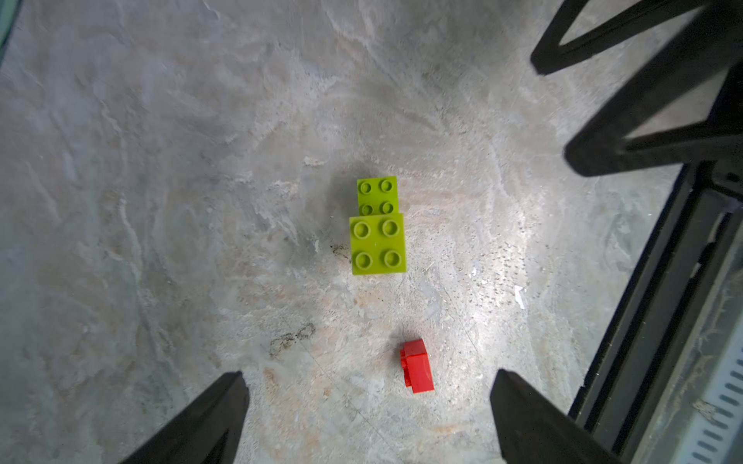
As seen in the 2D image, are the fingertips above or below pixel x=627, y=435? Above.
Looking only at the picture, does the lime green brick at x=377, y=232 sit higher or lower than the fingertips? Higher.
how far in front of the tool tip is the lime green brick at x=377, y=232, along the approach Approximately 84 mm.
